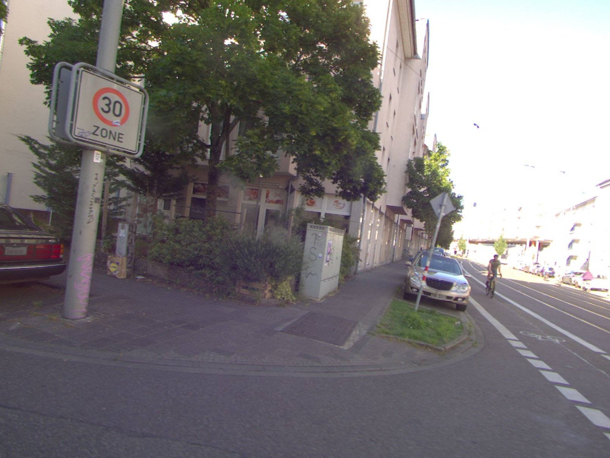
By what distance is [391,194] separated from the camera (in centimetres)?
2319

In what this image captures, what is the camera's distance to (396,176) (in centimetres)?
2315

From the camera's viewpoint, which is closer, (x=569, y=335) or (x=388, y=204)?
(x=569, y=335)

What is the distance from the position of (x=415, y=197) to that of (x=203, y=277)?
53.4 ft

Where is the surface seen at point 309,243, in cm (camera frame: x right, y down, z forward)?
(10, 32, 856)

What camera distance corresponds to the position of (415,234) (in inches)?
1915

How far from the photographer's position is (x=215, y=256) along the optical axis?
763 centimetres

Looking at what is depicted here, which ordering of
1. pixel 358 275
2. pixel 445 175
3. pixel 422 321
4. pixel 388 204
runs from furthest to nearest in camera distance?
pixel 388 204
pixel 445 175
pixel 358 275
pixel 422 321

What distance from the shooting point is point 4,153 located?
18.7m

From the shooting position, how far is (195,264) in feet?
26.3

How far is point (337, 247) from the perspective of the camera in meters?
9.67

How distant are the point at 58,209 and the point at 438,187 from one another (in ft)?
58.5

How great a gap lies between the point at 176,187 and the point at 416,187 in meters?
13.6

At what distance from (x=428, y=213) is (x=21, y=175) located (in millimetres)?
21257

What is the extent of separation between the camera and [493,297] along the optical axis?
15556 mm

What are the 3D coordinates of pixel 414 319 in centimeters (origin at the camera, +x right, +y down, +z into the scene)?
(215, 170, 719)

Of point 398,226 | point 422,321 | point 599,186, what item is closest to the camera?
point 422,321

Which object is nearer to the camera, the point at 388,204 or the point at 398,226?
the point at 388,204

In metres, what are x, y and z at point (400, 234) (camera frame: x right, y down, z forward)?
(9.36, 0.52, 36.55)

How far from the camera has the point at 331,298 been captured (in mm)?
9236

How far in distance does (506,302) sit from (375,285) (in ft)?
18.6

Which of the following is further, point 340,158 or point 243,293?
point 340,158

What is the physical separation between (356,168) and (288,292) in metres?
3.49
